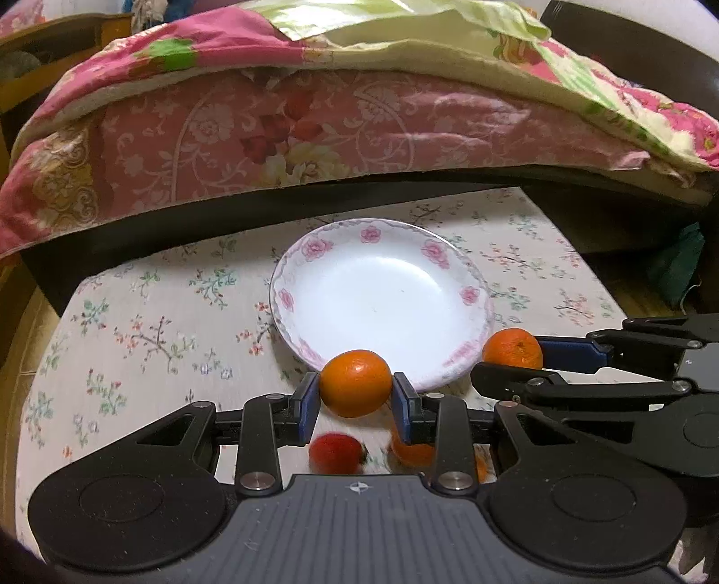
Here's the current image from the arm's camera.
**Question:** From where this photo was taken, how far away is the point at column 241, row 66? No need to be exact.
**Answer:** Roughly 0.23 m from the viewpoint.

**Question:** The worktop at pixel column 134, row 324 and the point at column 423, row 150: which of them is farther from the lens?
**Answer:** Looks like the point at column 423, row 150.

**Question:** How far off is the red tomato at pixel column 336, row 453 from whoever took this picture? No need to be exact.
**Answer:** Approximately 0.19 m.

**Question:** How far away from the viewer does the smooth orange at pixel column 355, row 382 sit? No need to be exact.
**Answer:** It's 0.14 m away.

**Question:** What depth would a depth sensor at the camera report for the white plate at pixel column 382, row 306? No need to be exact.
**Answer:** Depth: 0.29 m.

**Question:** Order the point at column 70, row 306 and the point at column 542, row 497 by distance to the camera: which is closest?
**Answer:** Going with the point at column 542, row 497.

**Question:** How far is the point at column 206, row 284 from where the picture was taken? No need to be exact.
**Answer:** It's roughly 0.29 m from the lens.

